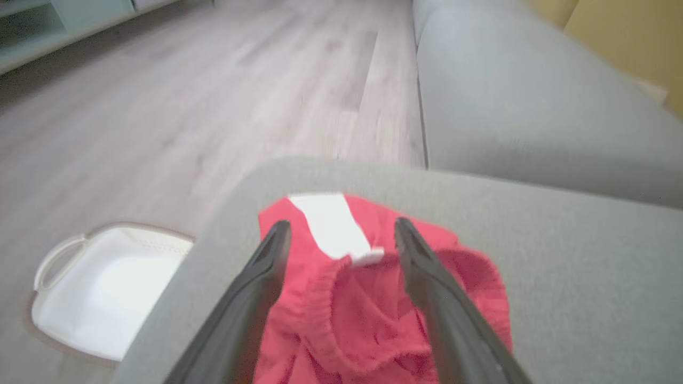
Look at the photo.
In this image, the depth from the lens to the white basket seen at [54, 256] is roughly 45.4 cm.
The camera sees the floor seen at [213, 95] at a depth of 119.9 cm.
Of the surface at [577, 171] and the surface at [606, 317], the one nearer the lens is the surface at [606, 317].
